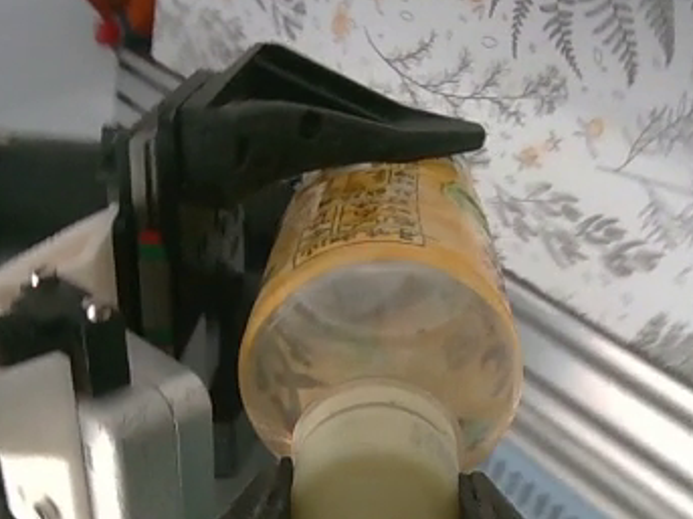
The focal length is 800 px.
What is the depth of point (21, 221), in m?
0.229
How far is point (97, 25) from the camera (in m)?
0.718
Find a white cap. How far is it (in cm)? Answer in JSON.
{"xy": [376, 451], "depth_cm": 13.4}
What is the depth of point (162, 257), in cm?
20.4
